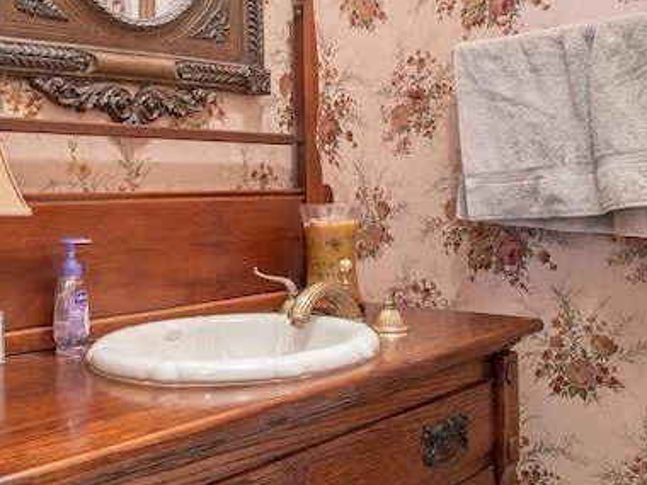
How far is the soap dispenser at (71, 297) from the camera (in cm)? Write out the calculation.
Edge pixels: (71, 237), (71, 357)
Real size ≈ 18.1 cm
Size in the image = 357 - 237 = 120 px
Focal length ≈ 740 px
Depth = focal length * real size / size in the image = 740 * 18.1 / 120 = 111.6 cm
